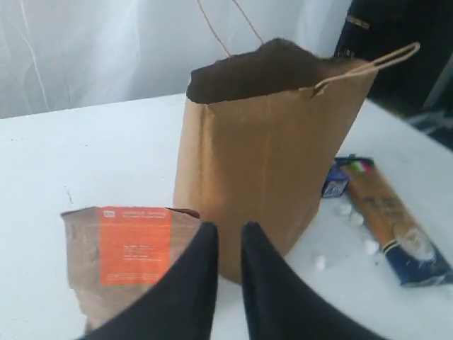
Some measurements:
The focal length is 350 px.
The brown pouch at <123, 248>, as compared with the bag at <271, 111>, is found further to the left in the image.
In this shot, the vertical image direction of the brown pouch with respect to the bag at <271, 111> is down.
